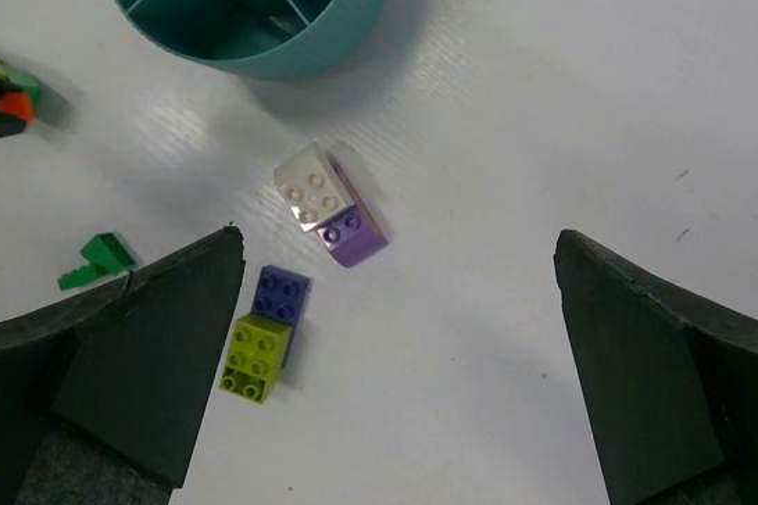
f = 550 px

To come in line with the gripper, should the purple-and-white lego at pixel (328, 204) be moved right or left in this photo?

Right

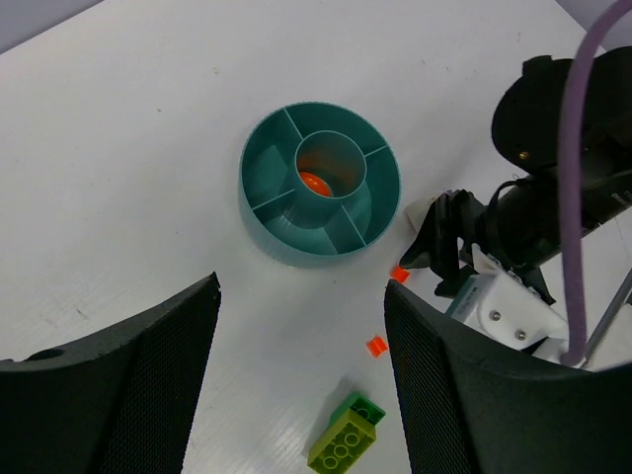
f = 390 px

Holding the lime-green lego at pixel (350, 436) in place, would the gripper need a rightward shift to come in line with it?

Yes

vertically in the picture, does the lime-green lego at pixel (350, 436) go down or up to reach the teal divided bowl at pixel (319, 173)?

Up

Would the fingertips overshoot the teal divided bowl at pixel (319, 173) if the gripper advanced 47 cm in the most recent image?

Yes

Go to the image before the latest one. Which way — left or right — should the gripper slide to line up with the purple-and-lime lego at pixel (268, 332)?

Left

